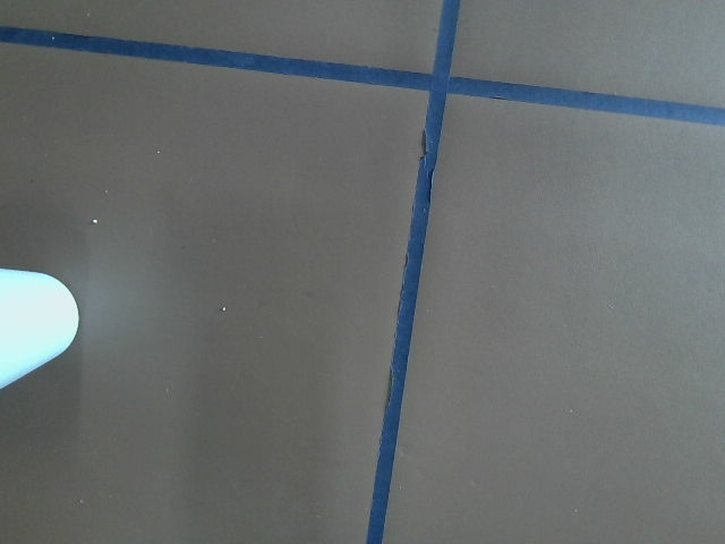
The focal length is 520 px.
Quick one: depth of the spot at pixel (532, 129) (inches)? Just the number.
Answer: 12.6
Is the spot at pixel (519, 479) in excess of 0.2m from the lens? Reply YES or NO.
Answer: YES
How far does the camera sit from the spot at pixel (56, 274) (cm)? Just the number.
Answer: 34.1
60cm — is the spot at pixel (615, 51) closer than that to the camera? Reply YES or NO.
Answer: YES
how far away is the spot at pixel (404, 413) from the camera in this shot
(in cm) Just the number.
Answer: 33.5
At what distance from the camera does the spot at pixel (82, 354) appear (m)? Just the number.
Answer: 0.344
